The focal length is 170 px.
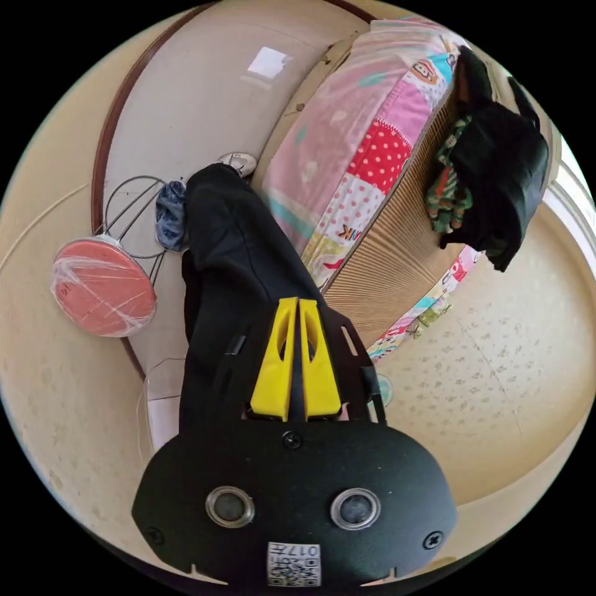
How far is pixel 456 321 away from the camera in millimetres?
1164

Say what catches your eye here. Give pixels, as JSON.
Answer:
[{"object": "black pants", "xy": [223, 260]}, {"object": "patchwork sheet", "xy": [366, 192]}, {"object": "plastic-wrapped red disc", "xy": [103, 286]}]

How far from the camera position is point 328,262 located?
0.320 meters

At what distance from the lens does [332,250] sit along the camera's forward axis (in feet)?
0.993
